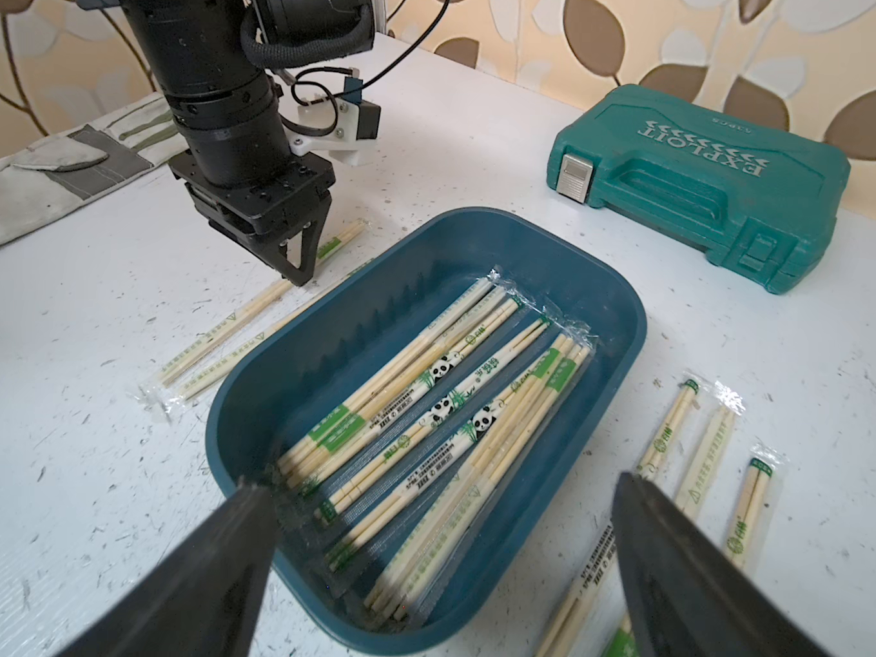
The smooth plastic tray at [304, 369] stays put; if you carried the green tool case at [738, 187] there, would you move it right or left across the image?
left
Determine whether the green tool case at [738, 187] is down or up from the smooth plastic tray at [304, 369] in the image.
up
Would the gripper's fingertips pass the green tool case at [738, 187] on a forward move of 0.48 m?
yep
